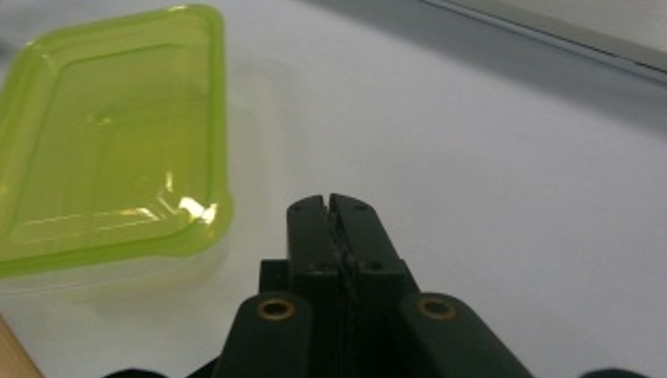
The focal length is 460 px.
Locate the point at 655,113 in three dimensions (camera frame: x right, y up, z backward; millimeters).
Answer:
(157, 37, -244)

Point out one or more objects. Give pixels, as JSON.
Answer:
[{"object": "container", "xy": [103, 177]}]

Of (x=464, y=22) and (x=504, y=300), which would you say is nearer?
(x=504, y=300)

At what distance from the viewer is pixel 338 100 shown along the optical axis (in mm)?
264

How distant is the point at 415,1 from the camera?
1.033ft

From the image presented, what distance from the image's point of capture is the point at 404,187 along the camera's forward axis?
226 millimetres

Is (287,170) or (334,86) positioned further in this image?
(334,86)

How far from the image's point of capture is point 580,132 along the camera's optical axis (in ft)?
0.786

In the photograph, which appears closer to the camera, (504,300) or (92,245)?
(92,245)

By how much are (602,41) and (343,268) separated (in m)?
0.246

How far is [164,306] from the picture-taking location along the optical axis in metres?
0.194

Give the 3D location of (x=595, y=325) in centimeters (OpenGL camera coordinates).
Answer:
(9.9, -5.2, -18.3)

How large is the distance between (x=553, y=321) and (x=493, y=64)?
15.0cm

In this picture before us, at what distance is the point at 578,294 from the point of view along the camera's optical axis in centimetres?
19.1

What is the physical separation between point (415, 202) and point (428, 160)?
2.7 centimetres

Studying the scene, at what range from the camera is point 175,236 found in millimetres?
153

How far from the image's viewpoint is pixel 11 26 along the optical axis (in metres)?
0.334

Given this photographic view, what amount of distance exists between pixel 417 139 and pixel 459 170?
2.8 cm
